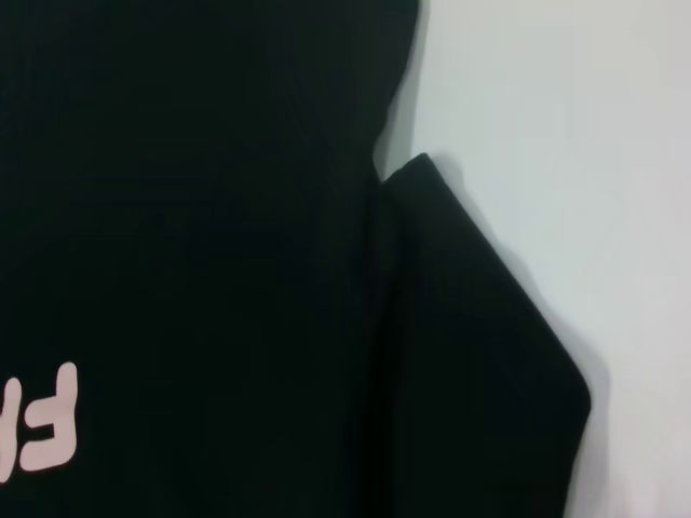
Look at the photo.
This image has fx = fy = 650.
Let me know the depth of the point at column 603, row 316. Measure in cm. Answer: 21.8 centimetres.
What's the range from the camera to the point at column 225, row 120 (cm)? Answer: 32.3 centimetres.
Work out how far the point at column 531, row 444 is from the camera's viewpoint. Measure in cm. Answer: 21.3 centimetres.
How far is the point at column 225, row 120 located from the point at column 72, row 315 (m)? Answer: 0.122 metres.
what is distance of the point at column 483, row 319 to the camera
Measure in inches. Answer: 9.2 inches.
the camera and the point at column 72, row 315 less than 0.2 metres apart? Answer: No.
